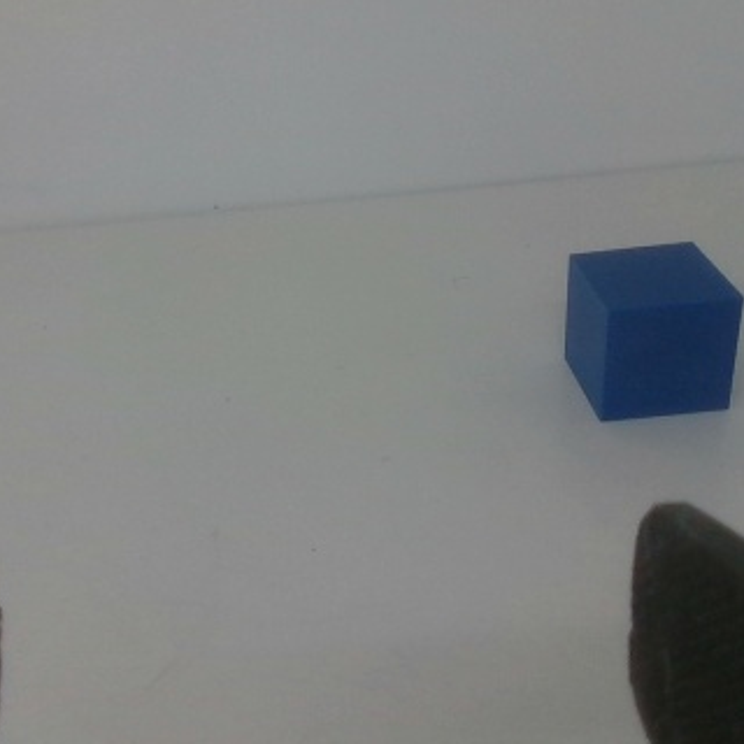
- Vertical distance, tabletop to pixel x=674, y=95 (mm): 44
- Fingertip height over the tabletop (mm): 156
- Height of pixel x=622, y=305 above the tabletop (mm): 51
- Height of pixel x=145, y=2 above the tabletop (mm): 125
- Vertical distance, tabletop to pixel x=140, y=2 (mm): 125
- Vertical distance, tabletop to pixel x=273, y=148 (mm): 37
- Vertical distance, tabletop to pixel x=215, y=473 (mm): 0
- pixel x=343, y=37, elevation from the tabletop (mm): 96
